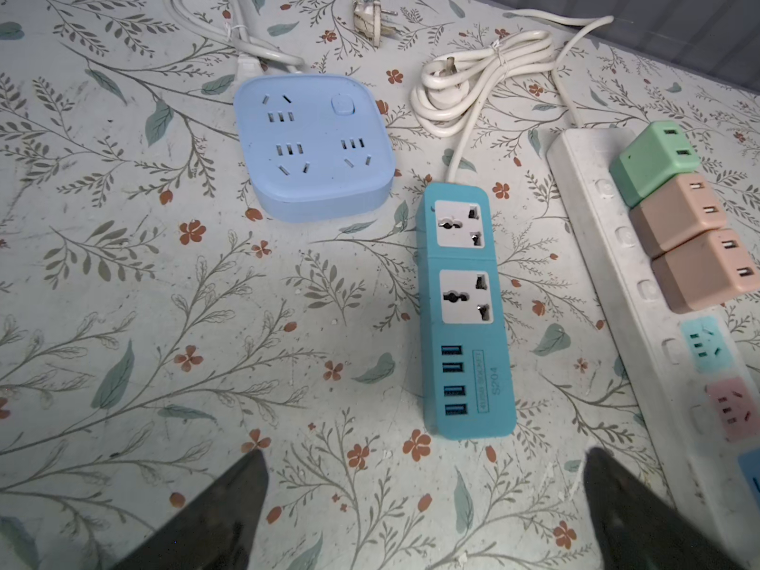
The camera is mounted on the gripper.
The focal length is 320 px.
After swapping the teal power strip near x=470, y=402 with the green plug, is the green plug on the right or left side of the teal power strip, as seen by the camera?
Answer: left
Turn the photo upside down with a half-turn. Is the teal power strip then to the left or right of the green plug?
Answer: right
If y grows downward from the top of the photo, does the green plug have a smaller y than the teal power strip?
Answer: yes
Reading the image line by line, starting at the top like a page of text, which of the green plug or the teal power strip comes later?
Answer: the teal power strip
